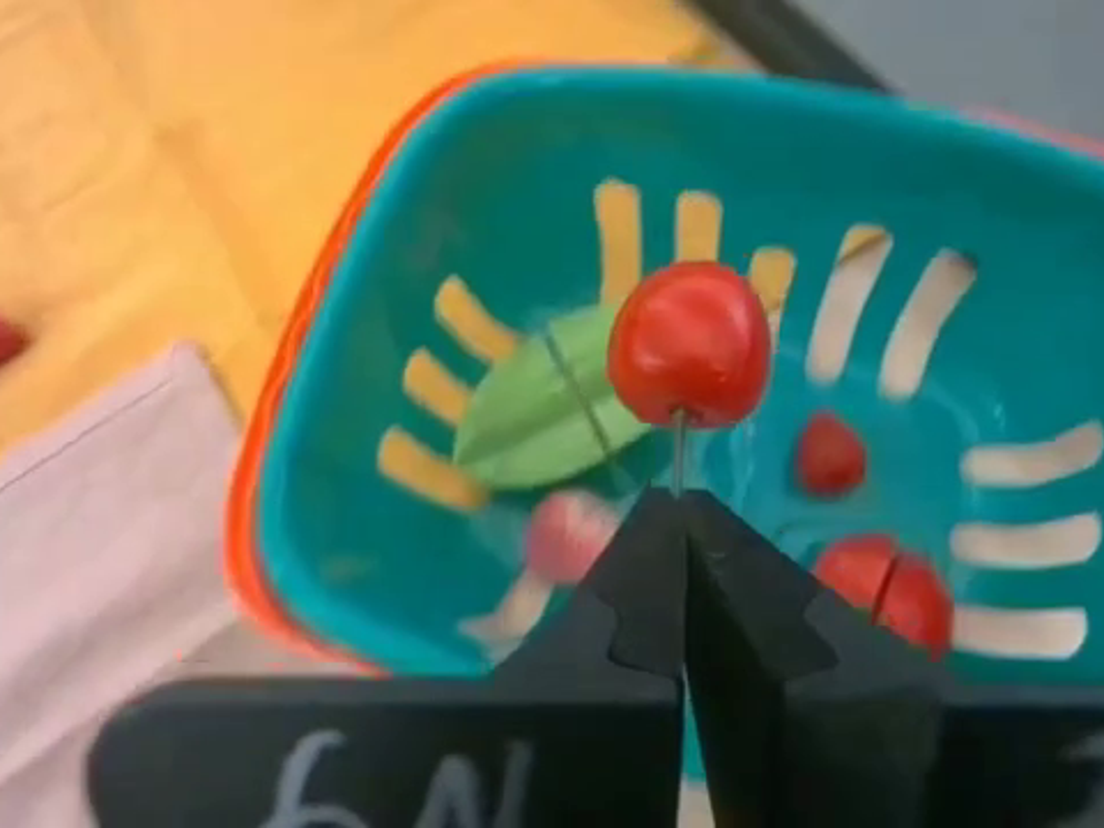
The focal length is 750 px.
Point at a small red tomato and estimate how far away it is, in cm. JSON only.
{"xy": [831, 449], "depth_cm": 24.3}
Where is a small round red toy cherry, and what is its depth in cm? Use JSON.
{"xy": [882, 578], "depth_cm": 20.6}
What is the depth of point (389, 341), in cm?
22.2
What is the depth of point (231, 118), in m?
0.333
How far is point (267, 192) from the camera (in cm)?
31.8
